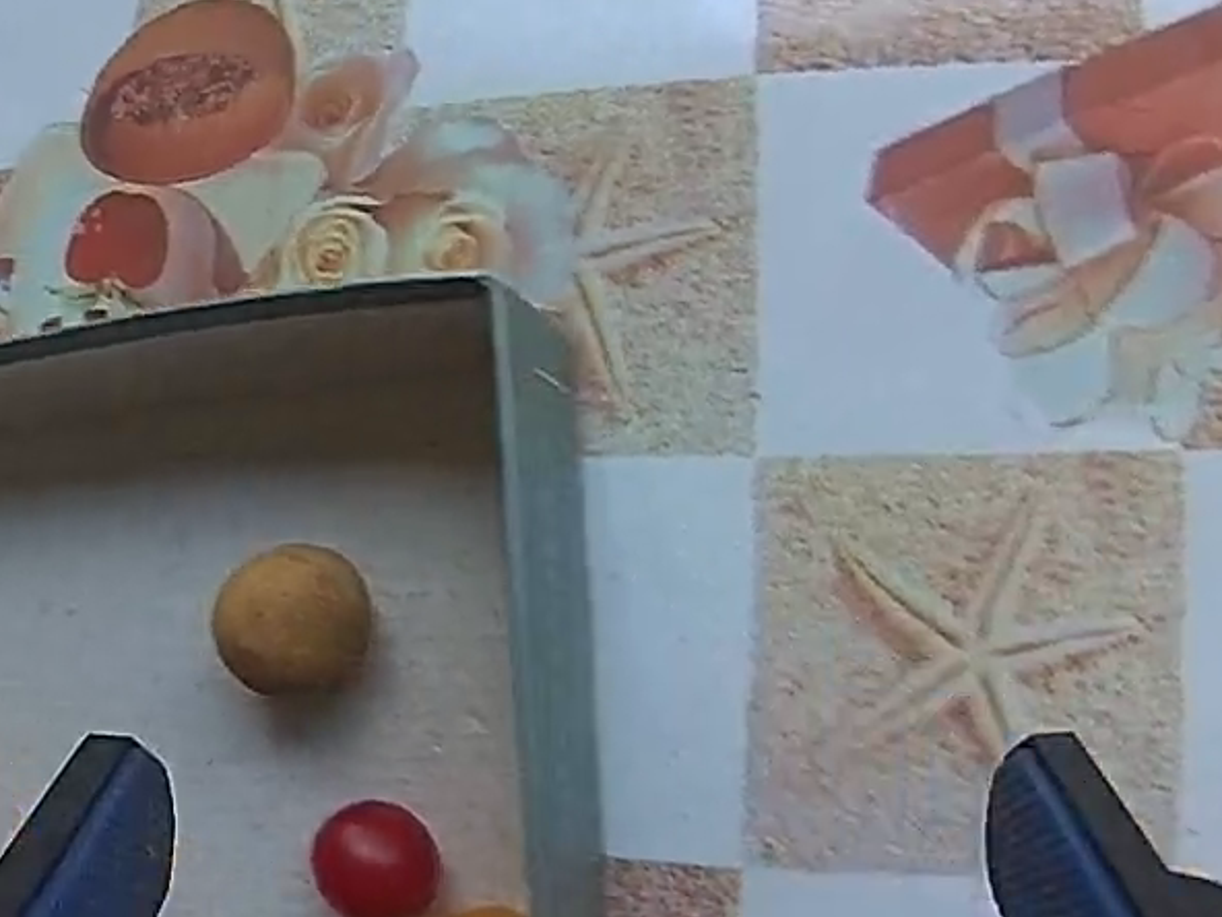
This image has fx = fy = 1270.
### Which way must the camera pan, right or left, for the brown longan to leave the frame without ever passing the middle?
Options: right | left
right

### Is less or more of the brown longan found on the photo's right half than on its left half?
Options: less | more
less

